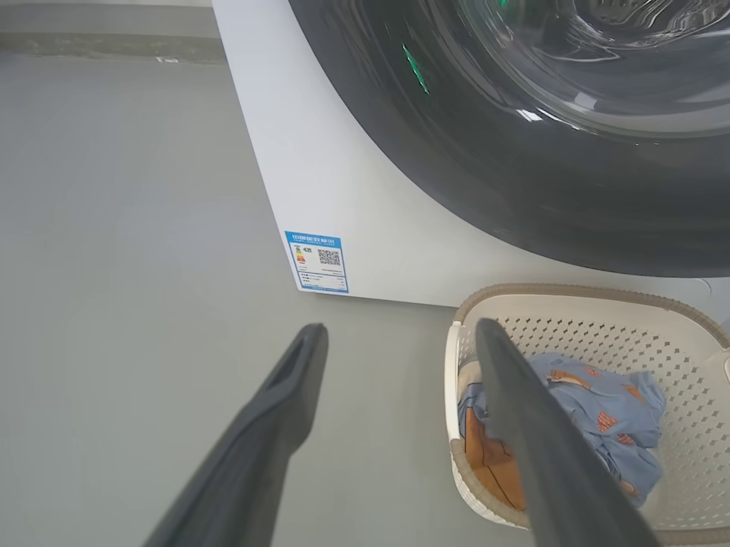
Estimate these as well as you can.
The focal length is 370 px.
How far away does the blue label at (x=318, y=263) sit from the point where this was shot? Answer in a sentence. In camera coordinates, the blue label at (x=318, y=263) has a depth of 47.5 cm.
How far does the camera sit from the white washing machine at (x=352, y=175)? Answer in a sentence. The white washing machine at (x=352, y=175) appears at a camera distance of 36.1 cm.
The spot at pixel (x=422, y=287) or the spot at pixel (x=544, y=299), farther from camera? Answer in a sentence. Comparing the spot at pixel (x=422, y=287) with the spot at pixel (x=544, y=299), the object at greater depth is the spot at pixel (x=422, y=287).
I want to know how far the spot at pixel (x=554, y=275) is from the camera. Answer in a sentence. Along the camera's viewing axis, the spot at pixel (x=554, y=275) is 41.9 cm out.
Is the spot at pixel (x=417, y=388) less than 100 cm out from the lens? Yes.
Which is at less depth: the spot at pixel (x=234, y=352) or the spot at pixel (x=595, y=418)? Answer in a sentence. The nearer to the camera, of the spot at pixel (x=234, y=352) and the spot at pixel (x=595, y=418), is the spot at pixel (x=595, y=418).
